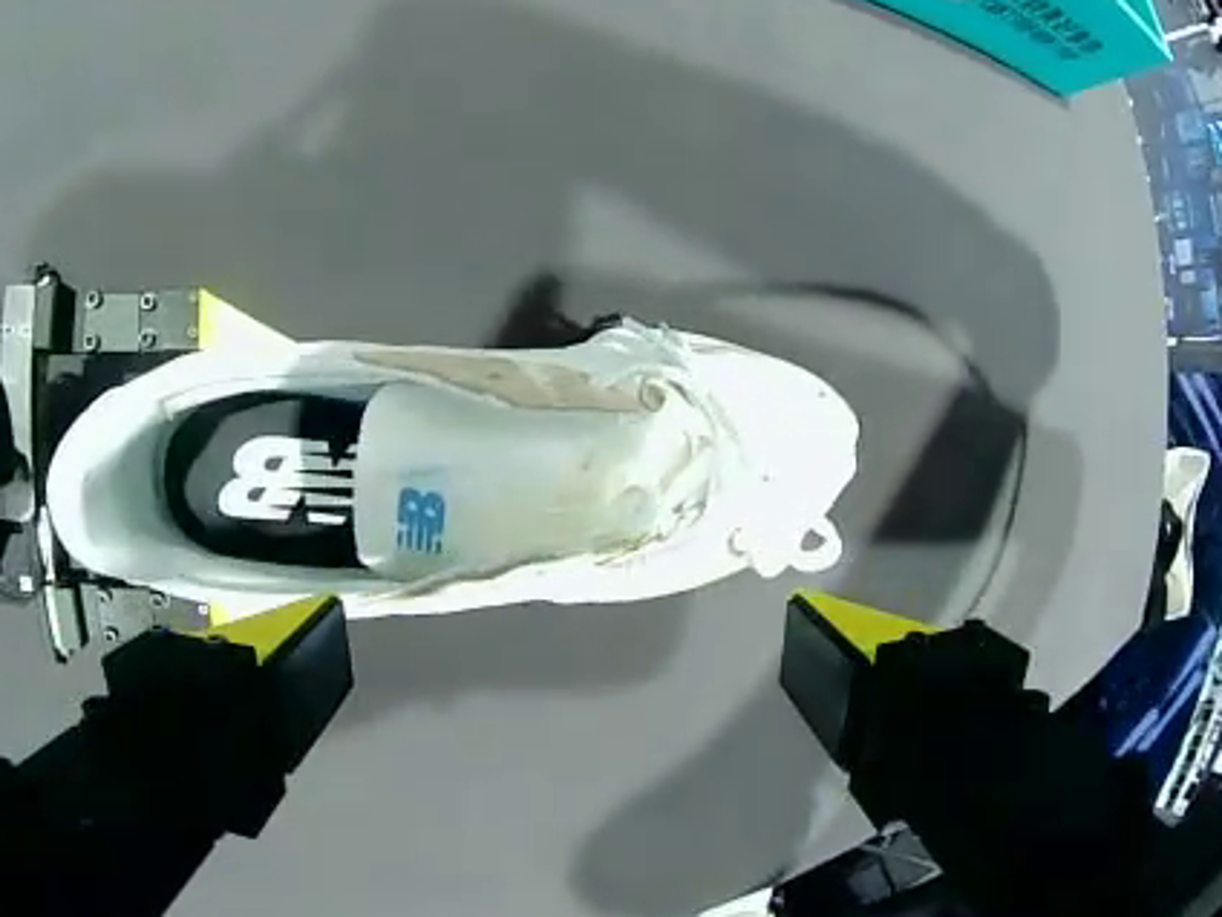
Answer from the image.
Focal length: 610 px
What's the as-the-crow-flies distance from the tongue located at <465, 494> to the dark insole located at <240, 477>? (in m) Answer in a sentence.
Taking depth into account, the tongue located at <465, 494> and the dark insole located at <240, 477> are 0.085 metres apart.
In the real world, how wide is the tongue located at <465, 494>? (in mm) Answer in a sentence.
To grasp the tongue located at <465, 494>, the gripper must open about 45 millimetres.
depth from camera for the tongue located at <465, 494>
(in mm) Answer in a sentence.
The distance between the lens and the tongue located at <465, 494> is 163 millimetres.
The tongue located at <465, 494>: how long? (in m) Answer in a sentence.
The estimate for the length of the tongue located at <465, 494> is 0.087 metres.
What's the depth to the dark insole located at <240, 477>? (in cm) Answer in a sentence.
The camera sees the dark insole located at <240, 477> at a depth of 18.4 centimetres.
